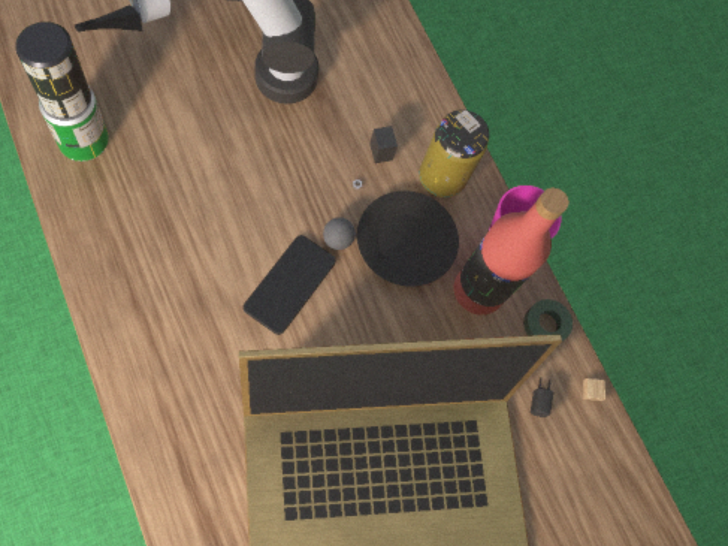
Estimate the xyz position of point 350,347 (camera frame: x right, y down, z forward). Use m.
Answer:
(-0.015, 0.081, 0.840)

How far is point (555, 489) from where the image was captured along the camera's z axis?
3.431ft

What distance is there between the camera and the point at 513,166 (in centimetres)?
193.8

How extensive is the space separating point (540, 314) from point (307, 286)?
329 millimetres

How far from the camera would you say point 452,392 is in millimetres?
1006

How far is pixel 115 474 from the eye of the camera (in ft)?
5.17

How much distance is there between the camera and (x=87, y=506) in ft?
5.08

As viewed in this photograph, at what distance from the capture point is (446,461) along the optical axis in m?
1.03

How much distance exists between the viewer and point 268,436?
3.308 feet

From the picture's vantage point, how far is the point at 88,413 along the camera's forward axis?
5.281 ft

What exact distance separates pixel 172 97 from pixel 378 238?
382mm

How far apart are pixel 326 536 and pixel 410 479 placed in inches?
5.11

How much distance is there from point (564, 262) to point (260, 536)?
1.14 meters

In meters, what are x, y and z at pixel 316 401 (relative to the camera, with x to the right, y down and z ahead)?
(-0.061, 0.163, 0.984)

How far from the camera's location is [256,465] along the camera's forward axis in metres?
0.99

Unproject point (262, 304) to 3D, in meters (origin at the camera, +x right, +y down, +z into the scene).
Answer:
(-0.141, 0.044, 1.071)
